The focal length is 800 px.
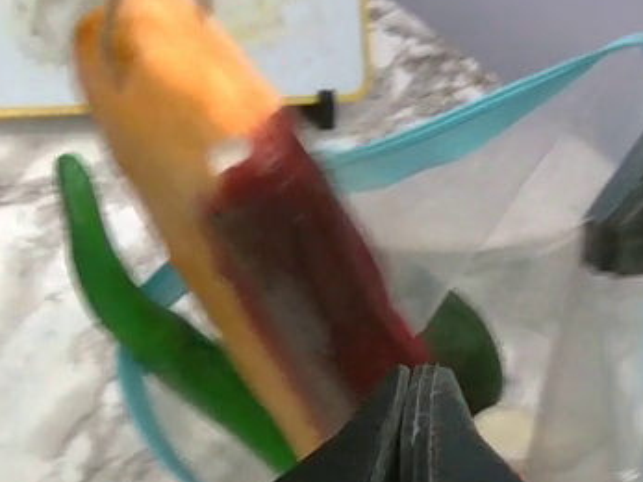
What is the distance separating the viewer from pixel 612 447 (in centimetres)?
19.4

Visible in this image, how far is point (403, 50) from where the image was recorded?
75.8 cm

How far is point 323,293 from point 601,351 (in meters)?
0.088

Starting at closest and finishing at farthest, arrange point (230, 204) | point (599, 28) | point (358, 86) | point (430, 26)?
point (230, 204) < point (358, 86) < point (599, 28) < point (430, 26)

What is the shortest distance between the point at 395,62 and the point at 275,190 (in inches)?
25.21

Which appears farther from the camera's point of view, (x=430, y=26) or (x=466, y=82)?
(x=430, y=26)

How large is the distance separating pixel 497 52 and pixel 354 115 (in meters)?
0.220

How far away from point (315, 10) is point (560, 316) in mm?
489

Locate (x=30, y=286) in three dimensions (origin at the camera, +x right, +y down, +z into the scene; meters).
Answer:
(-0.173, 0.028, 0.518)

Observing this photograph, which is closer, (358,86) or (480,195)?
(480,195)

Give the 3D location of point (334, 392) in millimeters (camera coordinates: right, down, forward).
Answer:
(3, 27, 145)

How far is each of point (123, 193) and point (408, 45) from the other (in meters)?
0.326

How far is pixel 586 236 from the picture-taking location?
180 mm

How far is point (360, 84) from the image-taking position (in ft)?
2.150

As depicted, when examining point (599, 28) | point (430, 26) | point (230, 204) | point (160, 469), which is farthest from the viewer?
point (430, 26)

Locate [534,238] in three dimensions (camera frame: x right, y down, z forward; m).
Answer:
(0.051, -0.001, 0.188)

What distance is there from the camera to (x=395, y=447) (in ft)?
0.329

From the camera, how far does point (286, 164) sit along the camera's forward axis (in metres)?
0.132

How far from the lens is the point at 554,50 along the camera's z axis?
0.777 metres

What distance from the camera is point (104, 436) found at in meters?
0.472

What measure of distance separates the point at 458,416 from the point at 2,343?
0.432 m

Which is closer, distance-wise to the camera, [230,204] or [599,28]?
[230,204]

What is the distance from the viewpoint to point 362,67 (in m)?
0.655
